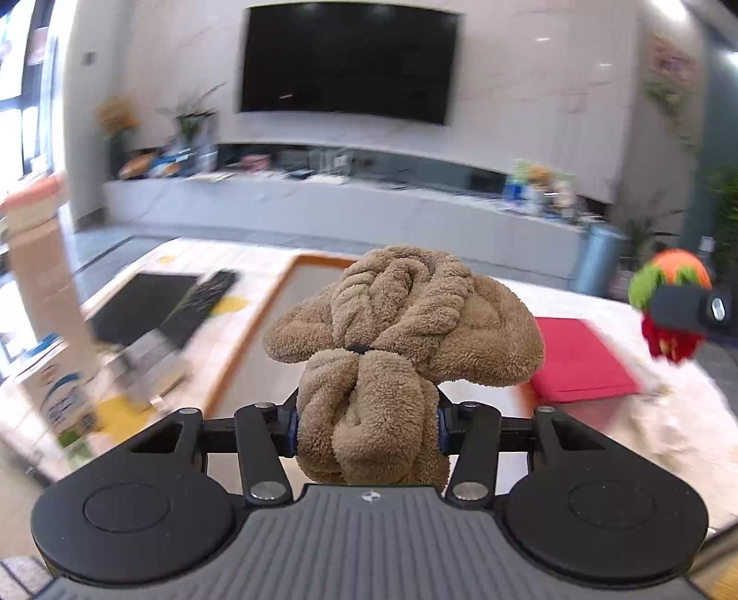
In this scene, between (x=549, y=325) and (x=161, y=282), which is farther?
(x=161, y=282)

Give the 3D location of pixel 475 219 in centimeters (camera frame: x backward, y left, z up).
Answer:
(-163.7, -52.8, 45.3)

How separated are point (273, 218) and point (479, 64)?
4.551ft

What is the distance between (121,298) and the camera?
0.425 metres

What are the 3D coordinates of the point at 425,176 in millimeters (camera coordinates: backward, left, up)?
(-1787, -309, 738)

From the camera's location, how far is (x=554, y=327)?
0.940 ft

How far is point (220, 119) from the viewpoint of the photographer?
167.4 cm

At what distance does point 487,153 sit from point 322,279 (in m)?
1.684

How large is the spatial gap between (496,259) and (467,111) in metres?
0.811

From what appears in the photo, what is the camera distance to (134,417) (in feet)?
0.896

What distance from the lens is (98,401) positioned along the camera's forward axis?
275 mm

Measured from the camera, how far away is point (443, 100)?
146.9 cm

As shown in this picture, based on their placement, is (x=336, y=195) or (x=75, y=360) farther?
(x=336, y=195)

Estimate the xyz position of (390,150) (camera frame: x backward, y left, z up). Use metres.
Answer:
(-1.726, -0.111, 0.861)

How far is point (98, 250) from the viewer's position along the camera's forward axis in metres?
1.467

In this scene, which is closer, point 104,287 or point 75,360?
point 75,360

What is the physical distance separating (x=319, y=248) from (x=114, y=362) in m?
1.426

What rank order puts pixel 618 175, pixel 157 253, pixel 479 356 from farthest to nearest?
pixel 618 175 → pixel 157 253 → pixel 479 356

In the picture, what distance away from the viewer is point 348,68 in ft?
4.667

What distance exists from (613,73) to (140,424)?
2.430 m

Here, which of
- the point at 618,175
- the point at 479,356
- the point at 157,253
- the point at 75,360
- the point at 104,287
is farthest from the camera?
the point at 618,175

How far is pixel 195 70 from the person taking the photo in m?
1.502

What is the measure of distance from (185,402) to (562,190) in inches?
78.55
